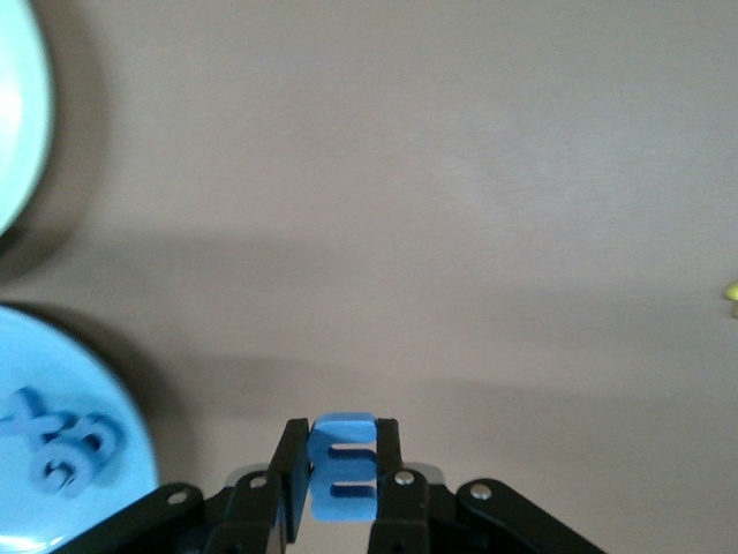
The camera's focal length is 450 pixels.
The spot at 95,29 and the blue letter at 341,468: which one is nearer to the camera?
The blue letter at 341,468.
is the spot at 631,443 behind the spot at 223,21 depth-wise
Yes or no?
Yes.
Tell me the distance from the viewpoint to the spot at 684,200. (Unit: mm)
Close to 251 mm.
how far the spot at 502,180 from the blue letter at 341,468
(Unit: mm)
Estimated: 175 mm.
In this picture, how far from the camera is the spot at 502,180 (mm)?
That's 245 mm.
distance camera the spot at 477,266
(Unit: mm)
251 mm from the camera.
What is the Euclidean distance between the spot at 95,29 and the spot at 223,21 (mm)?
It's about 64 mm.
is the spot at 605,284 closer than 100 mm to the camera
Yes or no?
No.
